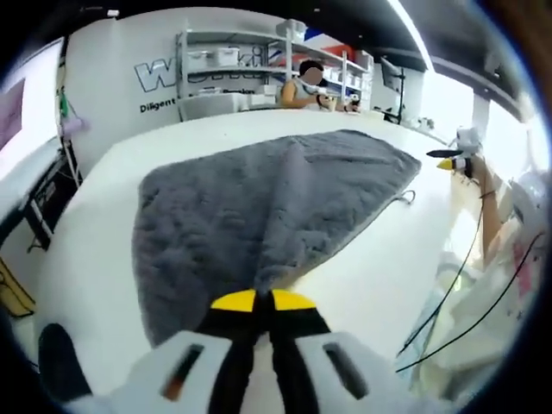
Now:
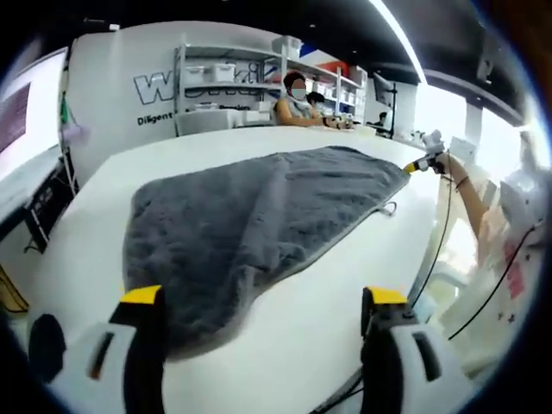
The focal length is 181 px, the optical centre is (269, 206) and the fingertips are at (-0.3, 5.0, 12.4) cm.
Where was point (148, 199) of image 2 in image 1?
[157, 187]
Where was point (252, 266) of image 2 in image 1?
[278, 260]
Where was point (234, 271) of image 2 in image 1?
[259, 266]
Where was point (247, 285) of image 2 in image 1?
[274, 281]
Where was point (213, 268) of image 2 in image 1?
[236, 264]
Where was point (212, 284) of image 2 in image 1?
[237, 281]
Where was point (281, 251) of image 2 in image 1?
[306, 242]
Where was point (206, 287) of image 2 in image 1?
[231, 285]
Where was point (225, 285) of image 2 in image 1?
[251, 281]
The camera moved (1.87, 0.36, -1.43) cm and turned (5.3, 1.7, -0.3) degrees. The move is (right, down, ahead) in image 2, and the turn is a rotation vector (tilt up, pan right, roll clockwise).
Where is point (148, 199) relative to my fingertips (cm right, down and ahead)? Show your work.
Same point in image 1: (157, 187)
Lens distortion: too large to triangulate
Estimated depth ≈ 23.8 cm
Right of the camera ≈ -18.9 cm
Down from the camera ≈ -1.0 cm
Offset = (right, down, depth) − fingertips = (-18.9, -1.0, 23.8) − (-0.3, 5.0, 12.4) = (-18.6, -6.0, 11.4) cm
Is that point where the fingertips would close? no
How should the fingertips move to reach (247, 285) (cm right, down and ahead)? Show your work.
Same point in image 1: (274, 281)
Lens distortion: too large to triangulate
Estimated depth ≈ 13.5 cm
Right of the camera ≈ -1.8 cm
Down from the camera ≈ 6.4 cm
Offset = (right, down, depth) − fingertips = (-1.8, 6.4, 13.5) − (-0.3, 5.0, 12.4) = (-1.5, 1.4, 1.1) cm
Is that point where the fingertips would close? maybe
